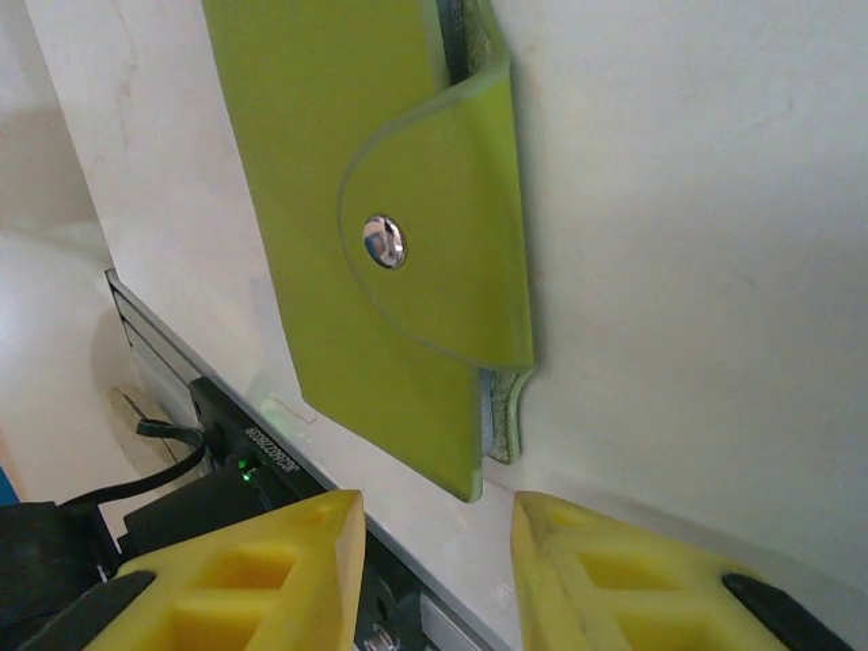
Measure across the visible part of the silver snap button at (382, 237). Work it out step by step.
Actual span ≈ 1.0 cm
Endpoints: (372, 217), (396, 266)
Span in the image = √((396 − 372)² + (266 − 217)²) = 55 px
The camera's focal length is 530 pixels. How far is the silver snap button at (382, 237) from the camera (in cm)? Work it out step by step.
Depth = focal length × actual span ÷ span in the image = 530 × 1.0 ÷ 55 = 9.6 cm
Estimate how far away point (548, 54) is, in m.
0.08
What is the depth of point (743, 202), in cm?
6.5
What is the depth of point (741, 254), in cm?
6.7
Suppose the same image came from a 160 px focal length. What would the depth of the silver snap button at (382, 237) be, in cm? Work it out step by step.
Depth = focal length × actual span ÷ span in the image = 160 × 1.0 ÷ 55 = 2.9 cm
